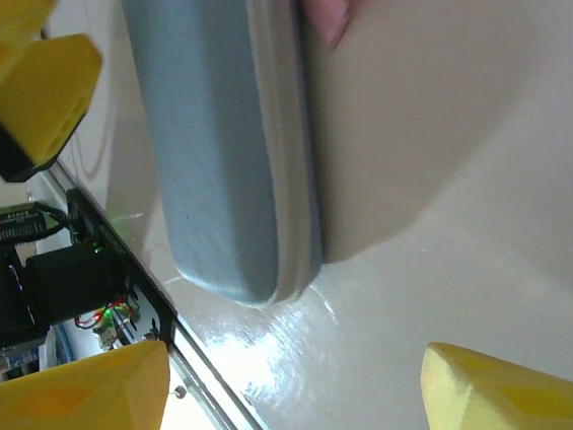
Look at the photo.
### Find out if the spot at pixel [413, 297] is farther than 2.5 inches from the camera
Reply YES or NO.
YES

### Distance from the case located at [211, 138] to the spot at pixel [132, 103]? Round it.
Roughly 15 centimetres

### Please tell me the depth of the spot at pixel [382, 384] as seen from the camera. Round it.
Roughly 16 centimetres

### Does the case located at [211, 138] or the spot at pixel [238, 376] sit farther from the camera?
The spot at pixel [238, 376]

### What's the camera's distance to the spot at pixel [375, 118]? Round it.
Roughly 13 centimetres

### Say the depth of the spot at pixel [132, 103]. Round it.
Roughly 27 centimetres

